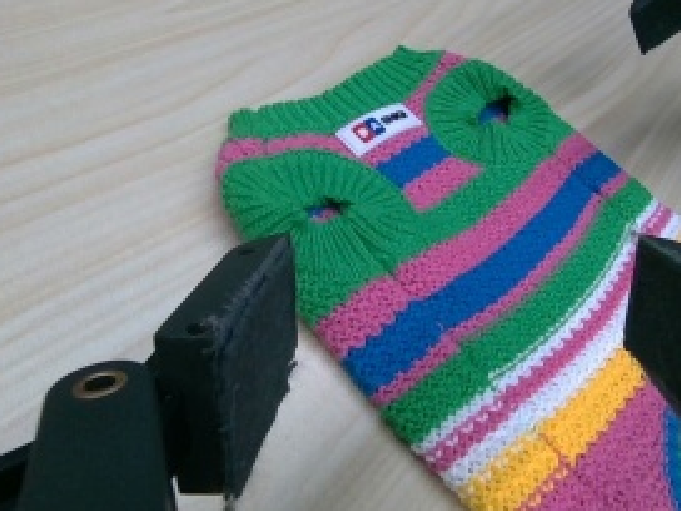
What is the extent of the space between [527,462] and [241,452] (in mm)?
101

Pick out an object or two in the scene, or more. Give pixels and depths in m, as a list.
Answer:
- small white label [376,129]: 0.217 m

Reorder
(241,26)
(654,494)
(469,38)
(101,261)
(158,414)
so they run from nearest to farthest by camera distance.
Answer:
1. (158,414)
2. (654,494)
3. (101,261)
4. (241,26)
5. (469,38)

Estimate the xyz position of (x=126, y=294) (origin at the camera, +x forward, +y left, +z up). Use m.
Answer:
(0.173, 0.063, -0.011)

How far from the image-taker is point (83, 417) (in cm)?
6.4

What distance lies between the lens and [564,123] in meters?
0.244

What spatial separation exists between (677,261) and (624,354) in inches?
4.46

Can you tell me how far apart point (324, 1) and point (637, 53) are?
200 millimetres

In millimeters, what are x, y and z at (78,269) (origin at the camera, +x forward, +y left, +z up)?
(175, 78, -4)

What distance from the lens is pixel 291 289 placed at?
9.9cm

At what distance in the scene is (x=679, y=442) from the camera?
162 mm

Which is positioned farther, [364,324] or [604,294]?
[604,294]

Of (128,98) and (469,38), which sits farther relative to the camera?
(469,38)

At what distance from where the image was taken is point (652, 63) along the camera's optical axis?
316mm

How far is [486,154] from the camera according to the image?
0.734 feet

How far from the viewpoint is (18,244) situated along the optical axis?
17.7 cm

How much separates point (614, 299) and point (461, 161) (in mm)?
81

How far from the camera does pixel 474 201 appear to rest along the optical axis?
0.684ft
